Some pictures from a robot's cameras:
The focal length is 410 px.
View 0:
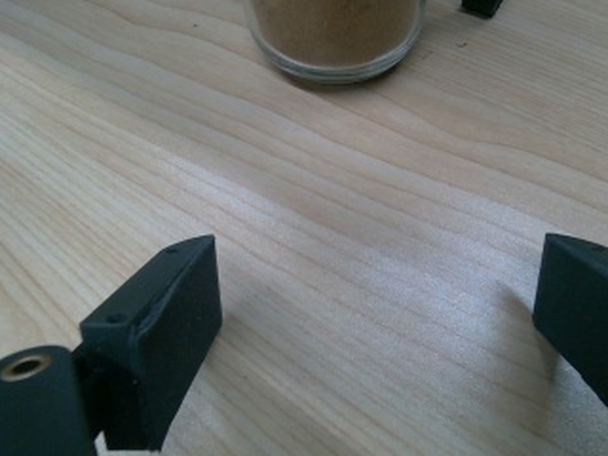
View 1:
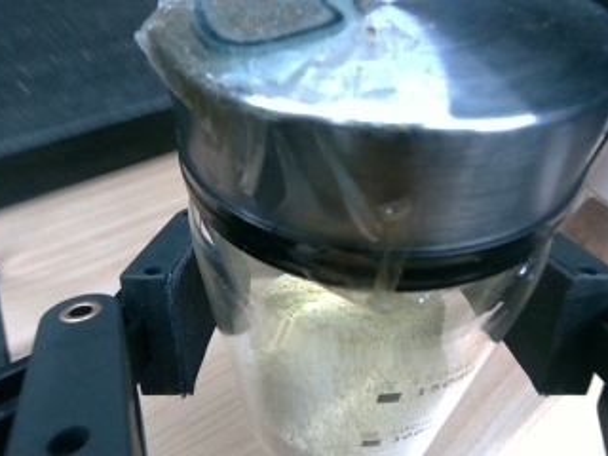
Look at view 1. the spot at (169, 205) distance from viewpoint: 14.9 inches
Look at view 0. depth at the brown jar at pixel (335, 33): 5.0 inches
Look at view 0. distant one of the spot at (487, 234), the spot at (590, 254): the spot at (487, 234)
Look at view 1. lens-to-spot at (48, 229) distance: 14.0 inches
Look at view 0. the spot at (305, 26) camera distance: 5.0 inches
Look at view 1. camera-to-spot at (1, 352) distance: 10.9 inches
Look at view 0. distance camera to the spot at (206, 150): 5.4 inches
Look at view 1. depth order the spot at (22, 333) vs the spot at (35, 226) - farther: the spot at (35, 226)
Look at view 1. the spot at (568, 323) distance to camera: 3.0 inches
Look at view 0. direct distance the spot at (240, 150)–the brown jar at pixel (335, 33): 1.9 inches
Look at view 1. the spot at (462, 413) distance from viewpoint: 10.1 inches
